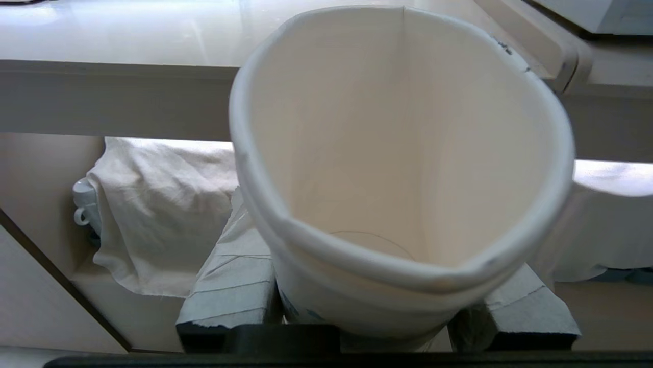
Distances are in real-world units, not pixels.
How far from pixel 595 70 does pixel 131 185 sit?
791 mm

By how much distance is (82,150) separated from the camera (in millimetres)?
727

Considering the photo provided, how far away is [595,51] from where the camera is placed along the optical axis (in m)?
0.40

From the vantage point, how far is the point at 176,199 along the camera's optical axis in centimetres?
69.2

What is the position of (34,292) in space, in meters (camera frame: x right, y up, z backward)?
(-0.658, -0.240, -0.740)

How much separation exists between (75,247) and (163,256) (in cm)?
19.7

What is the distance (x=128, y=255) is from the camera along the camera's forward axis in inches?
28.76

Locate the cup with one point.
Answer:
(398, 168)

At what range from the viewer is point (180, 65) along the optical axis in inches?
14.22

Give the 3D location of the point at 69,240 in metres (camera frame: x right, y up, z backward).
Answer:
(-0.559, -0.121, -0.712)

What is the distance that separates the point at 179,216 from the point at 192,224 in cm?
3.1

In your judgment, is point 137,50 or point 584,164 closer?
point 137,50

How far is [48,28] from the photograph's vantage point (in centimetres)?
45.5

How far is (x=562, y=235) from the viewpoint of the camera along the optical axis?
63.9cm

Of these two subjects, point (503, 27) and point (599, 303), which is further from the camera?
point (599, 303)

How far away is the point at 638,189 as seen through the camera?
0.59 meters

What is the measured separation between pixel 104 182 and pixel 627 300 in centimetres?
112.8
